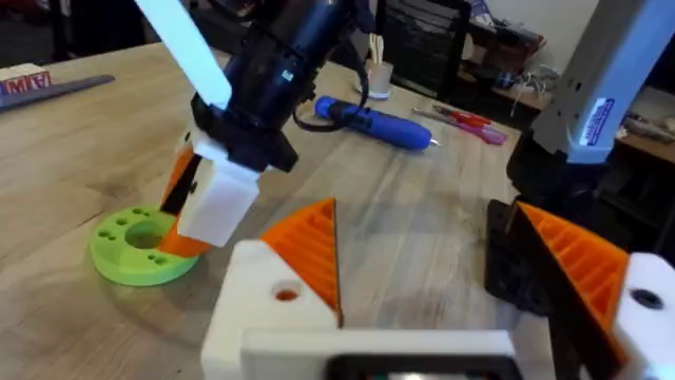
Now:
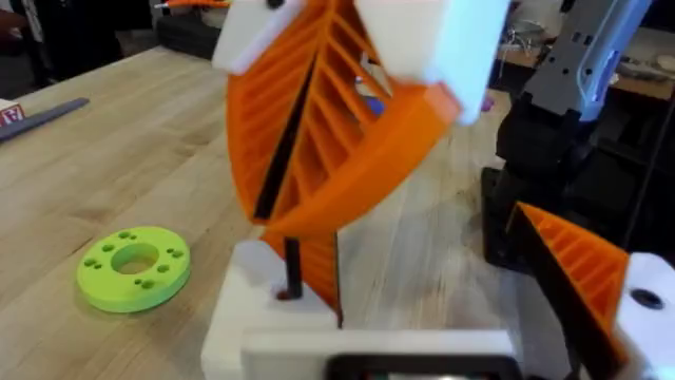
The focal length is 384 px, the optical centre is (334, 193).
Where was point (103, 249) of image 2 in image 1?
[117, 222]
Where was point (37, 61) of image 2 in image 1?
[60, 34]
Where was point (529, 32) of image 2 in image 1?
[545, 76]
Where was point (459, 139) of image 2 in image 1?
[470, 169]
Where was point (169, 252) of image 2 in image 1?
hidden
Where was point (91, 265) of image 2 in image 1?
[104, 236]
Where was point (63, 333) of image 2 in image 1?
[67, 299]
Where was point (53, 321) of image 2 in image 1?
[57, 286]
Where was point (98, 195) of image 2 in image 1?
[114, 170]
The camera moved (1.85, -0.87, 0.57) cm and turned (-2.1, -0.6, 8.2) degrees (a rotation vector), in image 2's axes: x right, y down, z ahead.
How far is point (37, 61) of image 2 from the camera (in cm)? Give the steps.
In image 1: (60, 34)
Lens distortion: small
Without the rotation = (60, 34) rotated by (2.1, 0.6, -8.2) degrees = (41, 60)
Disparity in x = 41 - 37 = 4 px, too small to triangulate
Depth by eye ≈ 204.3 cm
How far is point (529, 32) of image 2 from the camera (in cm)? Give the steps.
In image 1: (545, 76)
Lens distortion: small
Without the rotation = (545, 76) rotated by (2.1, 0.6, -8.2) degrees = (533, 30)
Disparity in x = 533 - 529 = 4 px, too small to triangulate
Depth by eye ≈ 162.9 cm
